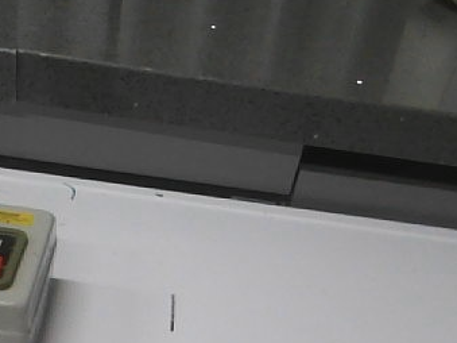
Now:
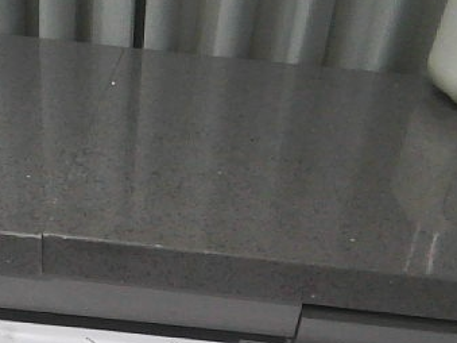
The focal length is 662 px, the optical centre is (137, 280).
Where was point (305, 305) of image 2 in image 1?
[306, 151]
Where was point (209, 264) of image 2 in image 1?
[204, 93]
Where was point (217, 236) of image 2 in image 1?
[213, 69]
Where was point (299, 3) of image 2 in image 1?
out of view
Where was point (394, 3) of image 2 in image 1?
out of view
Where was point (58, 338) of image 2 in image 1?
[32, 181]
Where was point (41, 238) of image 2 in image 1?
[15, 54]
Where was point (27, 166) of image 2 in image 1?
[2, 4]
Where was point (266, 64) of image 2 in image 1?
out of view
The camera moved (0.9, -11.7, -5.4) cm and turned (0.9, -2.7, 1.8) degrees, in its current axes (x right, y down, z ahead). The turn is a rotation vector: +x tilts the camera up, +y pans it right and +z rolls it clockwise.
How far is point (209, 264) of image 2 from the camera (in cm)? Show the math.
Match in image 1: (204, 93)
Lens distortion: small
With the camera's turn undone = (204, 93) rotated by (-0.9, 2.7, -1.8) degrees = (230, 101)
Shift in y = 101 − 264 = -163 px
Pixels from centre = 101 − 280 = -179 px
Depth = (focal length × move down − pixels from centre × move ahead) ÷ shift = (662 × (-11.7) − (-179) × (-5.4)) ÷ (-163) = (-7745.4 − 966.6) ÷ (-163) = -8712 ÷ (-163) = 53.4 cm
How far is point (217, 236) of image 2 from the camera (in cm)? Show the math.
Match in image 1: (213, 69)
Lens distortion: small
With the camera's turn undone = (213, 69) rotated by (-0.9, 2.7, -1.8) degrees = (238, 76)
Shift in y = 76 − 236 = -160 px
Pixels from centre = 76 − 280 = -204 px
Depth = (focal length × move down − pixels from centre × move ahead) ÷ shift = (662 × (-11.7) − (-204) × (-5.4)) ÷ (-160) = (-7745.4 − 1101.6) ÷ (-160) = -8847 ÷ (-160) = 55.3 cm
